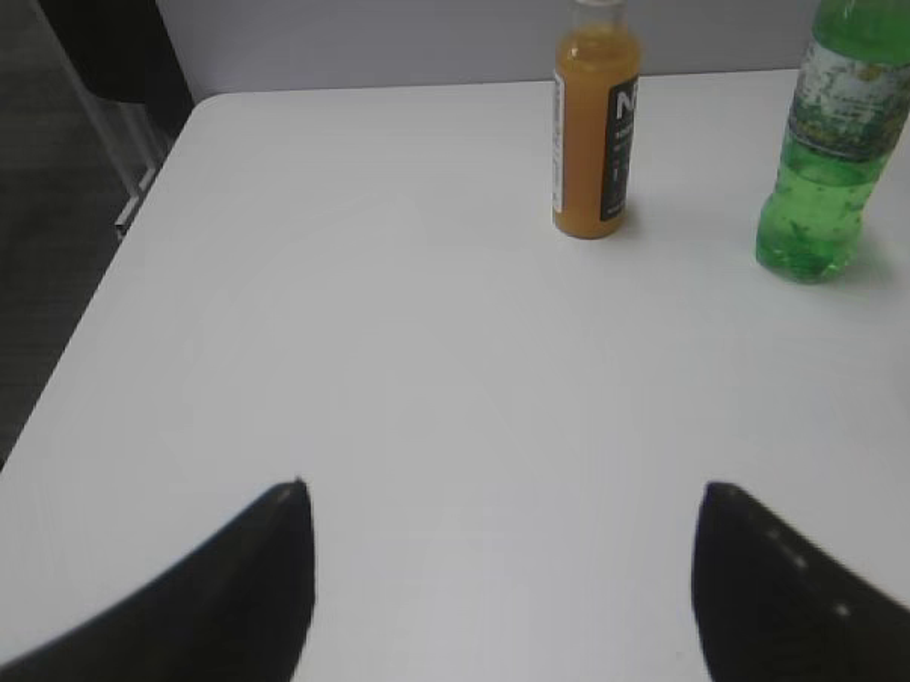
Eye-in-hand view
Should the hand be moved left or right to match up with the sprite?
right
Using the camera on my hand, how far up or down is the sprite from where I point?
up 3.0 cm
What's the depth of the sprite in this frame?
roughly 38.7 cm
